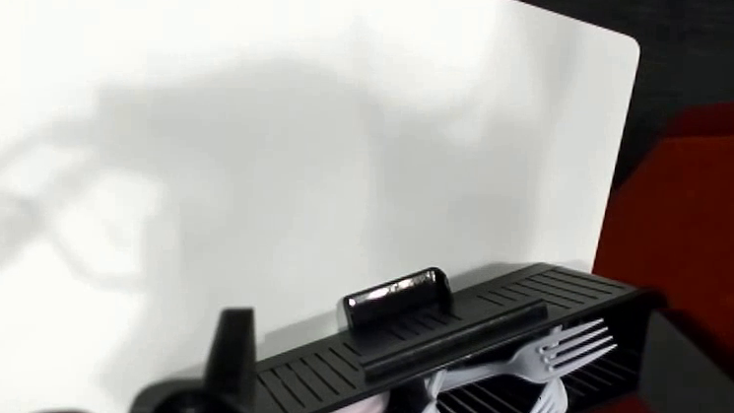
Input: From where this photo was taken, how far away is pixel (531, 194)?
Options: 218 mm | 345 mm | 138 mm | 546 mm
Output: 546 mm
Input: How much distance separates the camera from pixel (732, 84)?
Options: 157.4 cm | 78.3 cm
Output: 157.4 cm
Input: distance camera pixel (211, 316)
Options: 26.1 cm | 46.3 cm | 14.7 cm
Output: 46.3 cm
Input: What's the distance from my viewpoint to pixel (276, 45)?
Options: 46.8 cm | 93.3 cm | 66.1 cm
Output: 46.8 cm
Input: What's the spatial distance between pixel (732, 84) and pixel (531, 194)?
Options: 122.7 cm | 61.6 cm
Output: 122.7 cm
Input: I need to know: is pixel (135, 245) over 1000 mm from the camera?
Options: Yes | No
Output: No
